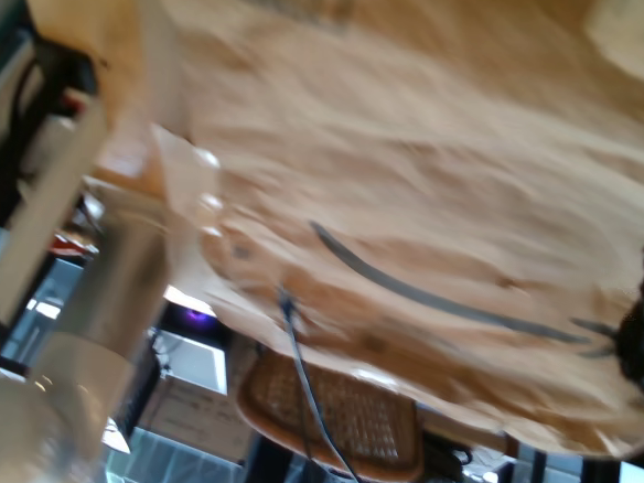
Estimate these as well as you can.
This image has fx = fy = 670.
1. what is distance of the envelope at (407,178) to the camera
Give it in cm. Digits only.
43.7
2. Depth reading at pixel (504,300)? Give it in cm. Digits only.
53.9
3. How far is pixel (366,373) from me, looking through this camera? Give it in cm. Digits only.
70.4
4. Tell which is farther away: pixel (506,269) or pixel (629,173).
pixel (506,269)
